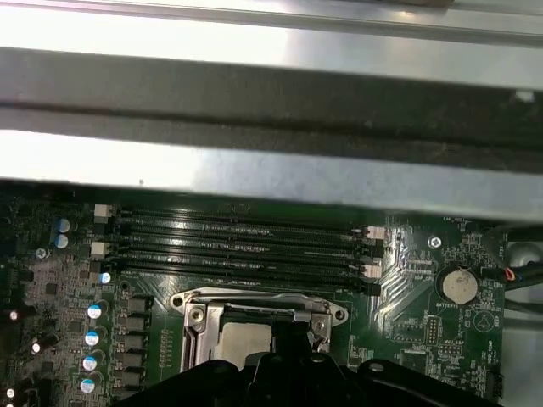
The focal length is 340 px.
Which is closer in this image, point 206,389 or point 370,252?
point 206,389

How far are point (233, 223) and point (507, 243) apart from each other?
0.174 metres

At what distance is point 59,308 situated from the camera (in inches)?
7.64

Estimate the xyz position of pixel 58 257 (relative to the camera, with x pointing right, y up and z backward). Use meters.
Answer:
(-0.124, -0.029, -0.195)

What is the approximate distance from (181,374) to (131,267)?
0.108m

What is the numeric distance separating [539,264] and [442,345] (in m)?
0.080

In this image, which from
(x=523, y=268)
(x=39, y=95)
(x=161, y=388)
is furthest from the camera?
(x=523, y=268)

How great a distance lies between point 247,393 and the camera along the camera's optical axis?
0.093 metres

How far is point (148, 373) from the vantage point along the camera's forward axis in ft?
0.630

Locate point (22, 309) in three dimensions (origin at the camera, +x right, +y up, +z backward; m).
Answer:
(-0.140, -0.058, -0.189)

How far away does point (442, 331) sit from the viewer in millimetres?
194

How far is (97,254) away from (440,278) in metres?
0.192

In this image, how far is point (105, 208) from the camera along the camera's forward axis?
0.180 m

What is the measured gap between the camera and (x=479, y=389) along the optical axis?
0.193 meters

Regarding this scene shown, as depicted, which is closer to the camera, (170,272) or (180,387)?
(180,387)

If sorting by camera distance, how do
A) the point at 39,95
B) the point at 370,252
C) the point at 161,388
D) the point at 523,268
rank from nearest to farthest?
the point at 39,95
the point at 161,388
the point at 370,252
the point at 523,268

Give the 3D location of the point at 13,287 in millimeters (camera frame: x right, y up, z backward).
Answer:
(-149, -47, -194)

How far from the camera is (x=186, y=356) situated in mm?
189

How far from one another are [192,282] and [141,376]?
2.36 inches

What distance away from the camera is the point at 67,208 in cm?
19.6

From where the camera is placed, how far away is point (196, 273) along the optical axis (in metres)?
0.194

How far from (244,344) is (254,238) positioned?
59mm

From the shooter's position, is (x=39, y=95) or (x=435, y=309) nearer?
(x=39, y=95)
